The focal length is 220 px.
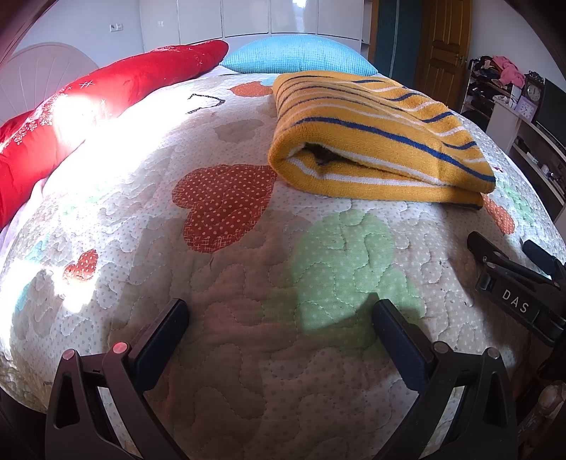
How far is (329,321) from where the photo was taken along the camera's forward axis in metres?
0.096

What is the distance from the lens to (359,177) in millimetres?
138

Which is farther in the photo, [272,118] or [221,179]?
[272,118]

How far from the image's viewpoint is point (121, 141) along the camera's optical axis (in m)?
0.259

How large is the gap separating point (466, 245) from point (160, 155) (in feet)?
1.022

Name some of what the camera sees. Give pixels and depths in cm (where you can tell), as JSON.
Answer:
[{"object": "long cushion", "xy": [106, 96]}, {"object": "pillow", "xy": [301, 57], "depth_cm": 43.4}, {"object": "folded sweater", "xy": [382, 142], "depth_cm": 11.7}]

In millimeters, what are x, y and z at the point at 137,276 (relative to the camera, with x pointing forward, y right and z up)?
(113, -90, -25)

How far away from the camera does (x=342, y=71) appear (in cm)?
45.5

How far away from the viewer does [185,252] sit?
0.125 meters

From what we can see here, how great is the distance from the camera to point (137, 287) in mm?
107

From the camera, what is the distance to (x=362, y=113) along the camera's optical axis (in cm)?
12.4

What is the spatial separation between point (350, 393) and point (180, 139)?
295 millimetres

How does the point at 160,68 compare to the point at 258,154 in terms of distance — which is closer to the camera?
the point at 258,154

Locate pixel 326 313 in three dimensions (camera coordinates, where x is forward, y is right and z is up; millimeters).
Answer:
(99, 22, -37)

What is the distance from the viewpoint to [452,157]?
123 millimetres

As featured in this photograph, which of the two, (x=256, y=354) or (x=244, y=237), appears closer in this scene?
(x=256, y=354)

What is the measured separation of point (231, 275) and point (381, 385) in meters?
0.096

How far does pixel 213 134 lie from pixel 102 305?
0.217 m
